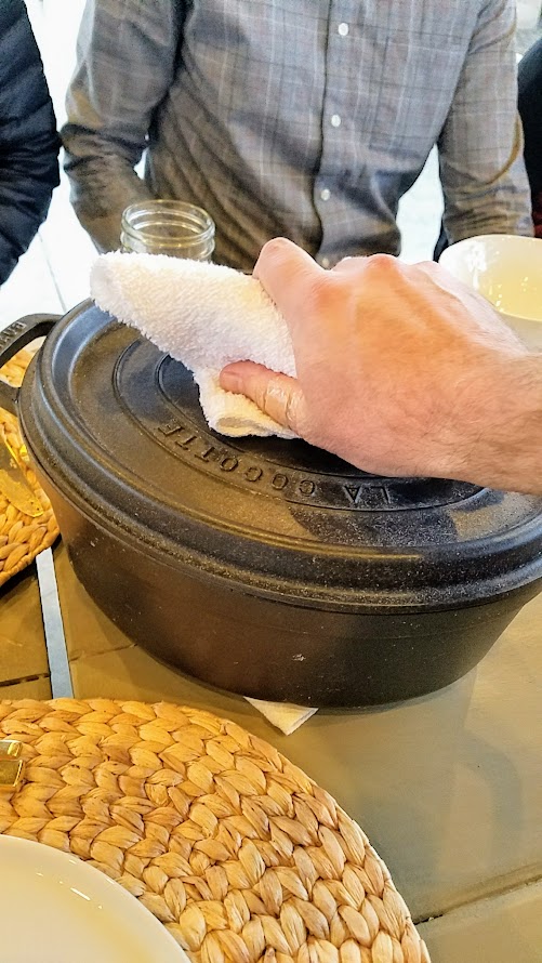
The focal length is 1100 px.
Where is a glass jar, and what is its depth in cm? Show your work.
Pixel: (168, 229)
Edges: (121, 224), (213, 235)
Apparent size = sqrt((213 - 121)^2 + (235 - 224)^2) = 93 px
Physical size ≈ 8.1 cm
Depth = focal length * physical size / apparent size = 1100 * 8.1 / 93 = 95.8 cm
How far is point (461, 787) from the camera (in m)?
0.761
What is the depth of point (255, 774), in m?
0.706
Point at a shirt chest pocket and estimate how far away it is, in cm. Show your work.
Pixel: (409, 92)
Edges: (385, 149), (427, 44)
Apparent size = sqrt((427 - 385)^2 + (149 - 44)^2) = 113 px
Physical size ≈ 11.5 cm
Depth = focal length * physical size / apparent size = 1100 * 11.5 / 113 = 111.9 cm
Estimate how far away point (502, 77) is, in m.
1.174
